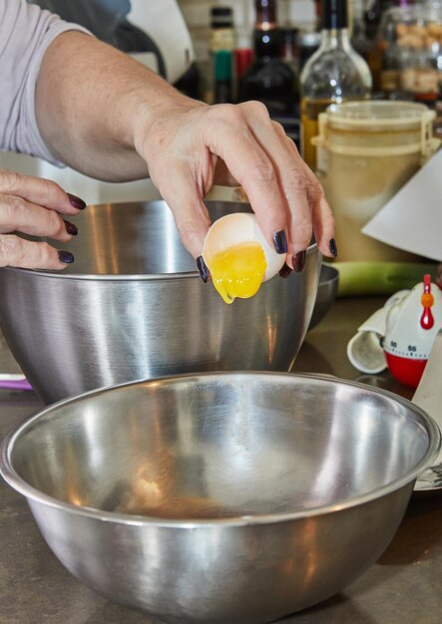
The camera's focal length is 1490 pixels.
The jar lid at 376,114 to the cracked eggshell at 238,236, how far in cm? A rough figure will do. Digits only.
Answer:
57
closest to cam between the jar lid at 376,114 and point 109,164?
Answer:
point 109,164
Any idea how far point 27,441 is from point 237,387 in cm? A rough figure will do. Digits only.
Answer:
13
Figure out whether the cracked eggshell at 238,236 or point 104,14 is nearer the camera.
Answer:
cracked eggshell at 238,236
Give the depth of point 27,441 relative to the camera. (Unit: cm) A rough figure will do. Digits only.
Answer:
80
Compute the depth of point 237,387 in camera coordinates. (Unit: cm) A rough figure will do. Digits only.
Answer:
86
